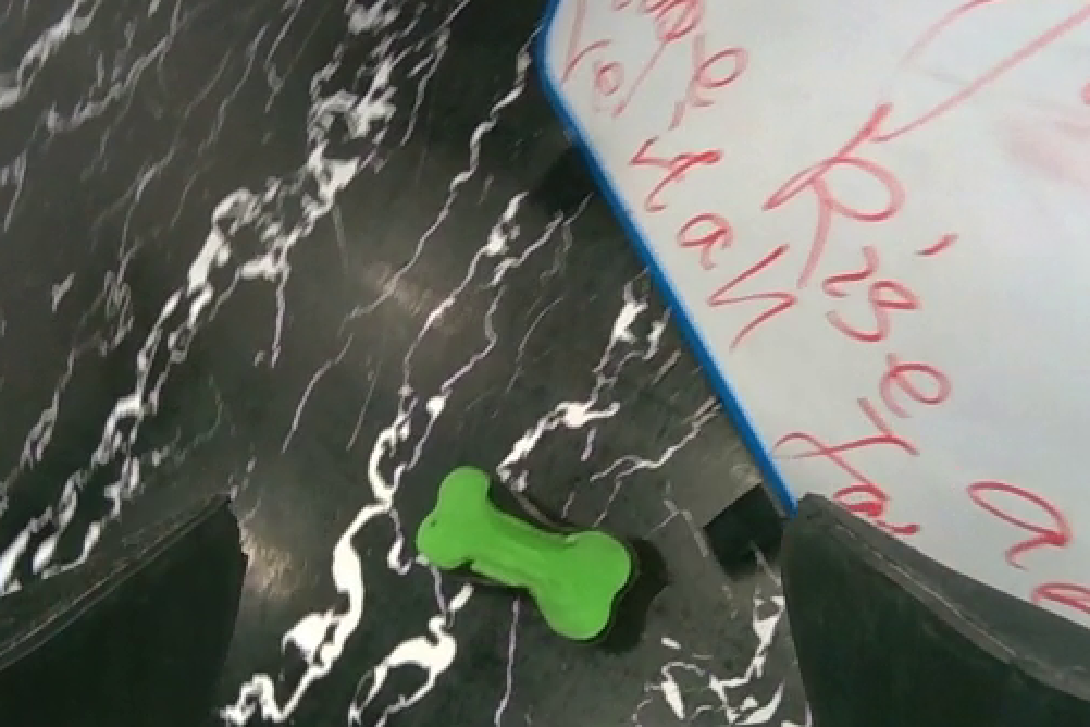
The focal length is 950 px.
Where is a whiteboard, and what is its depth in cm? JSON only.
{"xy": [1004, 112], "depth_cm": 20.5}
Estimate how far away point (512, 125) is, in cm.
39.2
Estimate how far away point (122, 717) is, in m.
0.103
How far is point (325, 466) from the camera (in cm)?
37.1
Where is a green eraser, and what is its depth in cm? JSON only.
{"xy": [568, 567], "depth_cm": 30.3}
